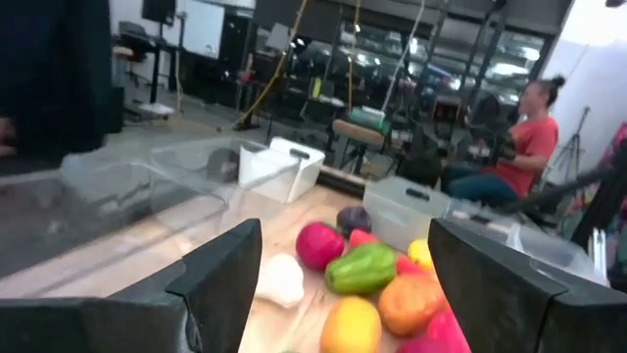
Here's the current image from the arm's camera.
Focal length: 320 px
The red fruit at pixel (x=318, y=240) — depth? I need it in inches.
Approximately 16.8 in.
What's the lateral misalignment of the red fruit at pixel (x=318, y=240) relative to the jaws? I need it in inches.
Left 0.3 in.
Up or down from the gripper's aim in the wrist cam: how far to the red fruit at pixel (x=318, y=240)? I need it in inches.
Down 6.6 in.
